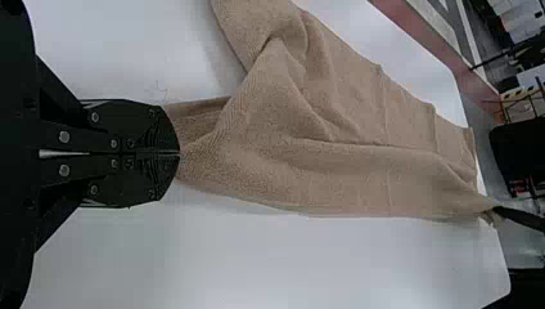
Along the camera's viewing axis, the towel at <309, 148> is 312 mm out.
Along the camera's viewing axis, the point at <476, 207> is 559 mm out.
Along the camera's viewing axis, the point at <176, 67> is 251 mm out.
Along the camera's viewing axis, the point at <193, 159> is 232 mm out.
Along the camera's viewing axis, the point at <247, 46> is 302 mm out.
